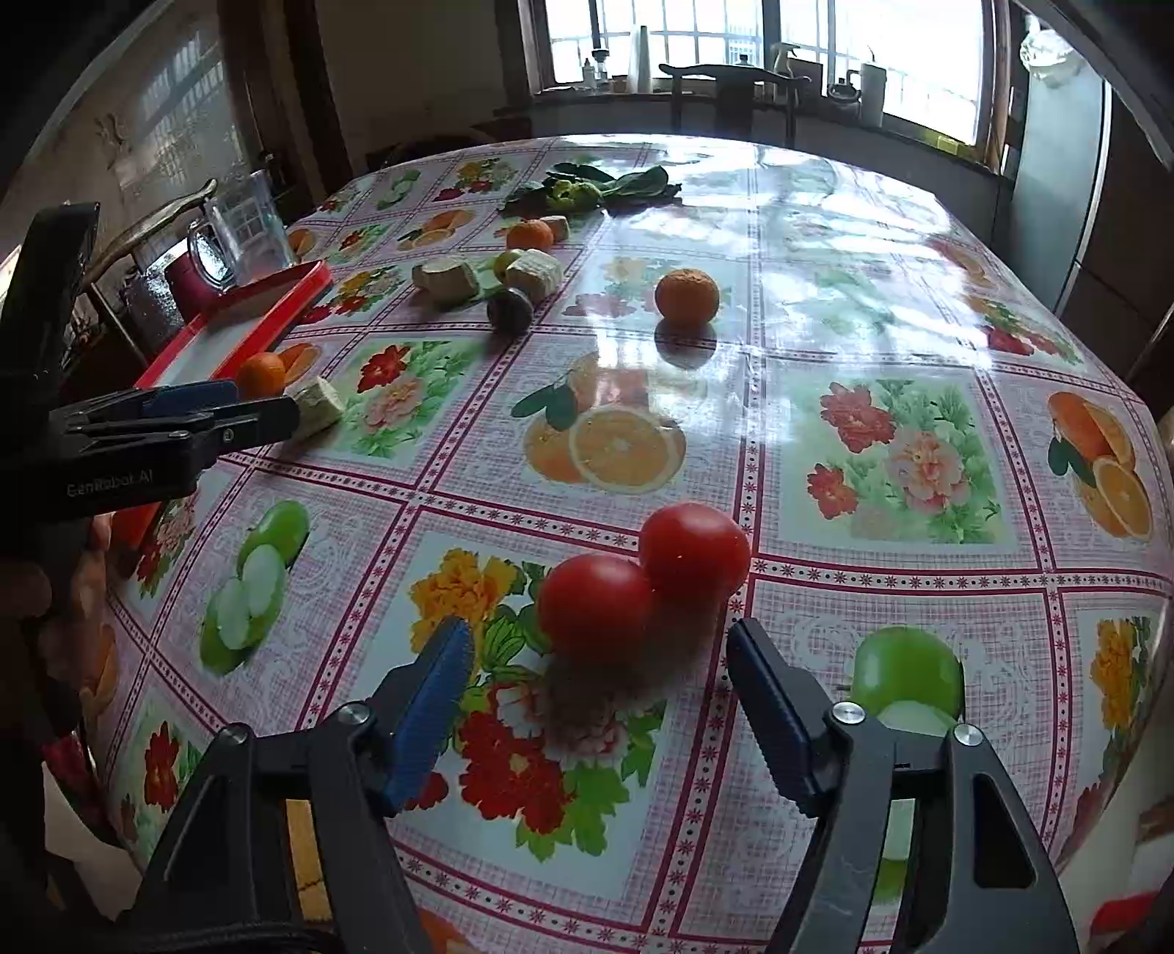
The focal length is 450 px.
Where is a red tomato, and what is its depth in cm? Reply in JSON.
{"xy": [695, 555], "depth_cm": 12.2}
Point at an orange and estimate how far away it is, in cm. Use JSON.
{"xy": [687, 296], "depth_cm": 21.0}
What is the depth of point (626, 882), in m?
0.09
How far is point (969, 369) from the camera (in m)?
0.17
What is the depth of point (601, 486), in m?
0.17
